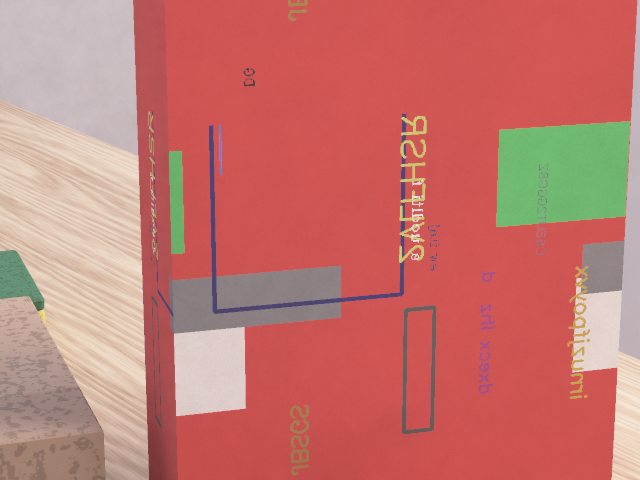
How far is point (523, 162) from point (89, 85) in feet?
12.551

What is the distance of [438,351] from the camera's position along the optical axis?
599 millimetres

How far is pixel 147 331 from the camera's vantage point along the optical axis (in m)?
0.623

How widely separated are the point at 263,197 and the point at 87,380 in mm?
234

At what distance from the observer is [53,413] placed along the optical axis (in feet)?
1.963

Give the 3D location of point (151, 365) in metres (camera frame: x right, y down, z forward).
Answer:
(-0.064, 0.048, 0.620)

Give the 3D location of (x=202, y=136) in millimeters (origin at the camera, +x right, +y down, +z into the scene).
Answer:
(-40, -35, 552)

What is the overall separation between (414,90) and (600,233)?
0.310 feet

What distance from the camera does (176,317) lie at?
56.7 centimetres

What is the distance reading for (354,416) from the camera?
23.51 inches

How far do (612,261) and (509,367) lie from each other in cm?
5.6

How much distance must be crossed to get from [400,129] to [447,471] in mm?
135

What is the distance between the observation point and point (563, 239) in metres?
0.601

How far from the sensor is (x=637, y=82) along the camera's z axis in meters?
2.091

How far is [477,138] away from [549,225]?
1.79 inches

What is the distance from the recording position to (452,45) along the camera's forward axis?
1.864 ft

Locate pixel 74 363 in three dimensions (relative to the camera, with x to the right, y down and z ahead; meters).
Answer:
(-0.119, 0.060, 0.786)

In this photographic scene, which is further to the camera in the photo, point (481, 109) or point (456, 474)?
point (456, 474)

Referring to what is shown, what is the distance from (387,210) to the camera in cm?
57.8
